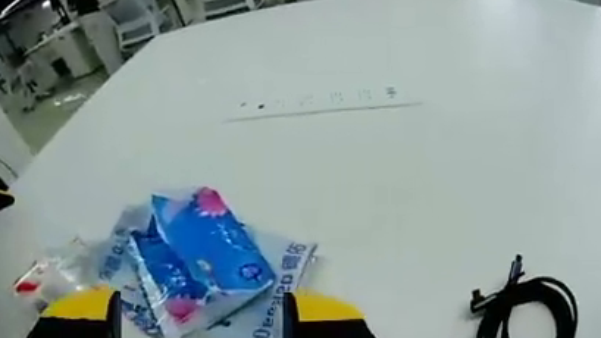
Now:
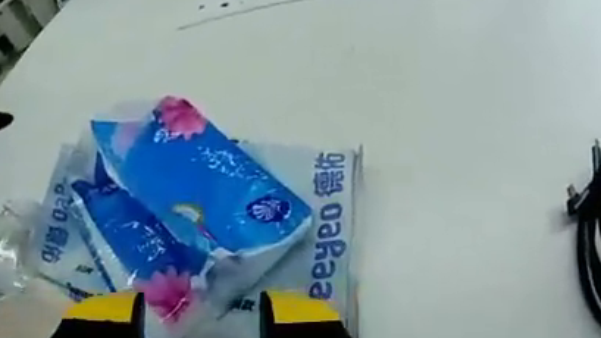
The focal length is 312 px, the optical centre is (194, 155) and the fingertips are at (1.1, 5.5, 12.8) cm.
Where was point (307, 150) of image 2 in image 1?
[285, 239]
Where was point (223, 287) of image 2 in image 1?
[214, 310]
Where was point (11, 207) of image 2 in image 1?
[81, 238]
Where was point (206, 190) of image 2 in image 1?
[217, 253]
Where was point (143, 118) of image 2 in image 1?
[185, 198]
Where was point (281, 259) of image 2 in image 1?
[252, 299]
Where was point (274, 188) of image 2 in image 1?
[257, 259]
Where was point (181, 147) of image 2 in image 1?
[207, 223]
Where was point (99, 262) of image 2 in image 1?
[142, 285]
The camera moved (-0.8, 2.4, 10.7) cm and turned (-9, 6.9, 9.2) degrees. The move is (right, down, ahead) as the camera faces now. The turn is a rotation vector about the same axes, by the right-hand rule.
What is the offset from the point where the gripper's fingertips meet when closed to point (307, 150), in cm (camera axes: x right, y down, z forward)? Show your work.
Match in image 1: (285, 239)
Lens distortion: small
Corrected for the turn = (285, 239) rotated by (9, -6.9, -9.2) degrees = (251, 175)
Parallax in x = 251 - 307 = -56 px
Pixels from centre = 251 - 194 = 57 px
Depth = (focal length * move right - pixels from centre * move ahead) / parallax = (312 * (-0.8) - 57 * 10.7) / (-56) = (-249.6 - 609.9) / (-56) = -859.5 / (-56) = 15.3 cm
Right of the camera ≈ 5.9 cm
Down from the camera ≈ -0.2 cm
Offset = (right, down, depth) - fingertips = (5.9, -0.2, 15.3) - (1.1, 5.5, 12.8) = (4.8, -5.7, 2.5) cm
Would closing now pinch that exact spot? no
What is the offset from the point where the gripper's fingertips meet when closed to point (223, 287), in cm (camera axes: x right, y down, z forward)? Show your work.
Match in image 1: (214, 310)
Lens distortion: too large to triangulate
Depth ≈ 12.0 cm
Right of the camera ≈ 1.2 cm
Down from the camera ≈ 5.5 cm
Offset = (right, down, depth) - fingertips = (1.2, 5.5, 12.0) - (1.1, 5.5, 12.8) = (0.1, 0.0, -0.8) cm
Would closing now pinch that exact spot? yes
